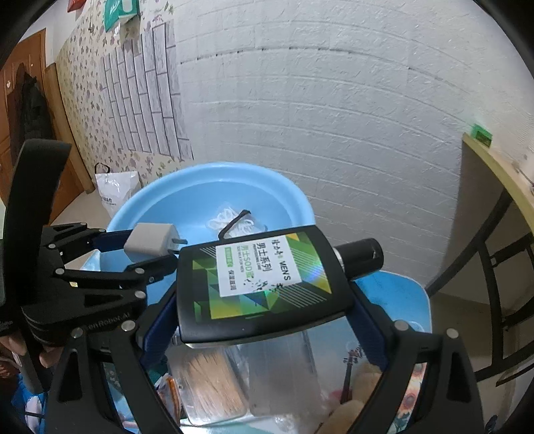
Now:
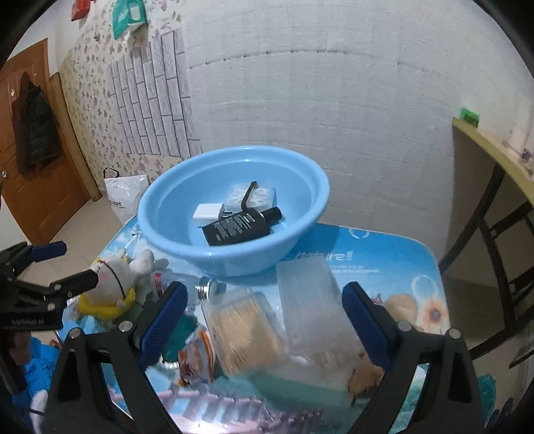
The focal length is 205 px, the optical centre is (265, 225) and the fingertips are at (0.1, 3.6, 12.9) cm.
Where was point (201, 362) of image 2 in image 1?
[167, 409]
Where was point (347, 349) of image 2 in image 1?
[313, 410]
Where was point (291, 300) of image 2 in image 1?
[258, 359]
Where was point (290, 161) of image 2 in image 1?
[276, 185]
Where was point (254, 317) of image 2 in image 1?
[221, 369]
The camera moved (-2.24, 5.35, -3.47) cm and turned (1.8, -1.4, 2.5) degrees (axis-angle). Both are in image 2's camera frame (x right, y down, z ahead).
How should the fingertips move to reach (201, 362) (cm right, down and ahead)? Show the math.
In image 1: (167, 409)
Lens distortion: too large to triangulate
Depth ≈ 14.3 cm
Right of the camera ≈ -5.5 cm
Down from the camera ≈ 11.9 cm
From the fingertips = (right, down, depth) − fingertips = (-5.5, 11.9, 14.3) − (0.1, 3.6, 12.9) = (-5.6, 8.3, 1.4) cm
Between the fingers? no
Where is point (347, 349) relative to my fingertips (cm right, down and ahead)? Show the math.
In image 1: (313, 410)
Lens distortion: too large to triangulate
Depth ≈ 15.7 cm
Right of the camera ≈ 7.8 cm
Down from the camera ≈ 11.8 cm
From the fingertips = (right, down, depth) − fingertips = (7.8, 11.8, 15.7) − (0.1, 3.6, 12.9) = (7.7, 8.2, 2.8) cm
Between the fingers? no
